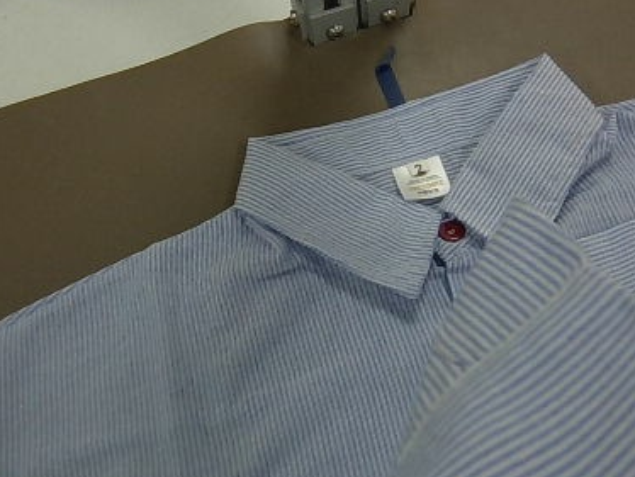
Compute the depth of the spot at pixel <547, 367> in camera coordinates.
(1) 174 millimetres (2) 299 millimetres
1

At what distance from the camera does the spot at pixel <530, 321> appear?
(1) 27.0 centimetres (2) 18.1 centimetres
2

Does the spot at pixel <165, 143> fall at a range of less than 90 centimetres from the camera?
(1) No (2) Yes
2

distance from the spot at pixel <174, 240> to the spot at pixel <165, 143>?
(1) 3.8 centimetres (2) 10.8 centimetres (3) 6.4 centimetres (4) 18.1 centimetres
3

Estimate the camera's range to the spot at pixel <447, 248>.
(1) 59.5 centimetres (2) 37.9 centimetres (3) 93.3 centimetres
2

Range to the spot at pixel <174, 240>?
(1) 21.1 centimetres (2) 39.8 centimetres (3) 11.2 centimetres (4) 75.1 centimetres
2

